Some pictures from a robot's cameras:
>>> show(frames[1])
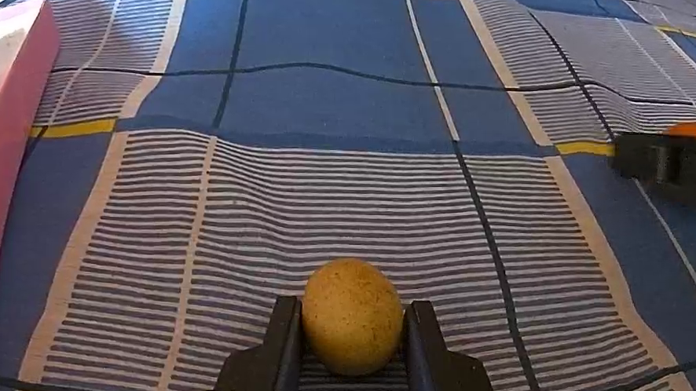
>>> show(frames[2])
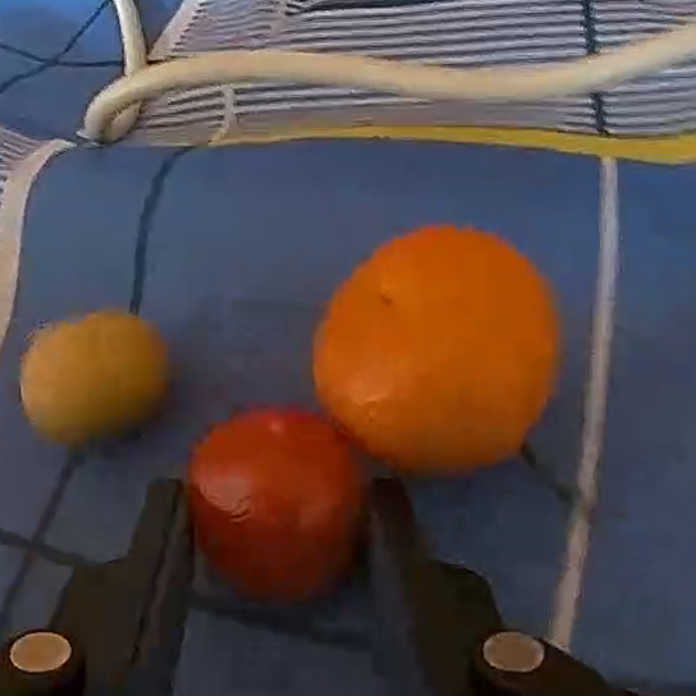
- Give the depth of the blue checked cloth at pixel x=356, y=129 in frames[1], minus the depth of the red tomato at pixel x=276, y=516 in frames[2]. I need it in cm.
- 7.8 cm
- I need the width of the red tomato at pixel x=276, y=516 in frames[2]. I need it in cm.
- 2.7 cm
